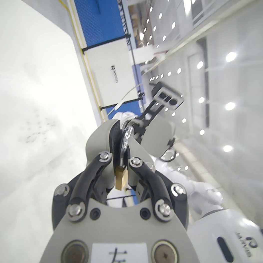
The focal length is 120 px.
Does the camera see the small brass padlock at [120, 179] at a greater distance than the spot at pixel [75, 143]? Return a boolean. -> false
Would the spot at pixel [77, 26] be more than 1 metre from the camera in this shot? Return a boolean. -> true
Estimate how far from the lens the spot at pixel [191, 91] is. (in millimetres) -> 5452 millimetres
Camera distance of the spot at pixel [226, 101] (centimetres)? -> 411.4 centimetres
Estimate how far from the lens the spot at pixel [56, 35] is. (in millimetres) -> 392 millimetres
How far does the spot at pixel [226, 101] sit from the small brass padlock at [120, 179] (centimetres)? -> 527.6 centimetres
